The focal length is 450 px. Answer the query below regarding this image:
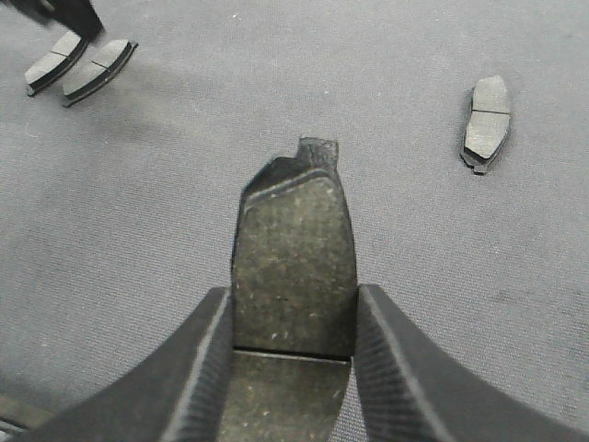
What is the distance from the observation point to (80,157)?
1.567ft

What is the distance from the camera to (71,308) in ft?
1.281

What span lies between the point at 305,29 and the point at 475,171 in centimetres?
26.4

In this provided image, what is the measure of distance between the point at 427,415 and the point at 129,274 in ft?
1.207

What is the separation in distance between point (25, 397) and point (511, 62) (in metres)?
0.532

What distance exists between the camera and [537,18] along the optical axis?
491 millimetres

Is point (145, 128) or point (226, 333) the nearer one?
point (226, 333)

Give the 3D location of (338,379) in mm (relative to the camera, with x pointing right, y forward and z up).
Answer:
(12, 123, -46)

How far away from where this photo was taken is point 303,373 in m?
0.122

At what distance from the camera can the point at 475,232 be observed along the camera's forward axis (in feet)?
1.226

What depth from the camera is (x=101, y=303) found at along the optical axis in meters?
0.389

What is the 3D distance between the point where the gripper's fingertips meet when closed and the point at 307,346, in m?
0.008

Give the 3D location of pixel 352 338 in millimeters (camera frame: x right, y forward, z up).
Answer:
(16, 120, -35)

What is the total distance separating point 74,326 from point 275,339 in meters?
0.323

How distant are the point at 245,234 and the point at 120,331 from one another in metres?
0.302

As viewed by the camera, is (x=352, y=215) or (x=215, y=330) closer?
(x=215, y=330)

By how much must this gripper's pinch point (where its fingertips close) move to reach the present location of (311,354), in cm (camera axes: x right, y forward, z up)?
(0.5, 0.1, -0.9)

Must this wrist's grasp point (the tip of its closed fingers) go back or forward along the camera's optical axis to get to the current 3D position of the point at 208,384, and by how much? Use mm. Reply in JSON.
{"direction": "back", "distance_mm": 34}

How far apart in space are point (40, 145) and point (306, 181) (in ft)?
1.545

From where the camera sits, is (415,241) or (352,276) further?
(415,241)

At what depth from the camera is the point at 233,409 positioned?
122 mm

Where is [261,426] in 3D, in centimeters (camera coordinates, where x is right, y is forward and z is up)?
(-0.8, 12.4, -5.9)

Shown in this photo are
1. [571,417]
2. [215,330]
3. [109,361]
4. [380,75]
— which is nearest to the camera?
[215,330]

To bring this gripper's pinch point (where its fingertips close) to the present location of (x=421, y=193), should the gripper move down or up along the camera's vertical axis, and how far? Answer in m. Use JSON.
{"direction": "up", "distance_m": 0.042}

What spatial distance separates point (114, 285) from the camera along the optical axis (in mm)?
395

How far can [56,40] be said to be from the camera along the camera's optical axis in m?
0.587

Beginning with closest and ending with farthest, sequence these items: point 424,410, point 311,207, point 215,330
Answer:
1. point 424,410
2. point 215,330
3. point 311,207
